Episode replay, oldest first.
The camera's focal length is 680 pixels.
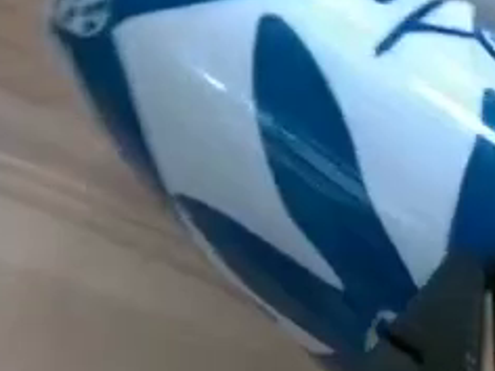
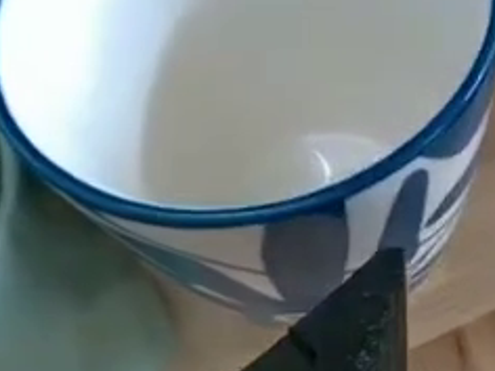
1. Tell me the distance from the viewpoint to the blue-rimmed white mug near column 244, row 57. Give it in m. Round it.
0.16 meters.
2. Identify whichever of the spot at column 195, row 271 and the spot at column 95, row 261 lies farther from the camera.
The spot at column 95, row 261.
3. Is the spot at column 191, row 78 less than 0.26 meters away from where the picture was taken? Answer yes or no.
Yes.
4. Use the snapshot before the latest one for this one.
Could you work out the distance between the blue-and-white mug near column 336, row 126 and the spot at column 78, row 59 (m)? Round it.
0.06 meters.
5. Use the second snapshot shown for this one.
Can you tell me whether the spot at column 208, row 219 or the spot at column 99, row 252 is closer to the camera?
The spot at column 208, row 219.
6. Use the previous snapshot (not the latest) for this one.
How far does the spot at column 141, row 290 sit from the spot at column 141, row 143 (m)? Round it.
0.09 meters.
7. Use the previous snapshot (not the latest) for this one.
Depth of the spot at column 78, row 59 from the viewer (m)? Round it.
0.15 meters.
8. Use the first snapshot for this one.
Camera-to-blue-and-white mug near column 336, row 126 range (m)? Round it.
0.12 meters.
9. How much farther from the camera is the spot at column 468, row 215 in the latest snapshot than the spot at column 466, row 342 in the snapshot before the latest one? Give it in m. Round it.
0.13 meters.
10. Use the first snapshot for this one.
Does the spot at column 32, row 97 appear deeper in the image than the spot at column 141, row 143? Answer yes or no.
Yes.
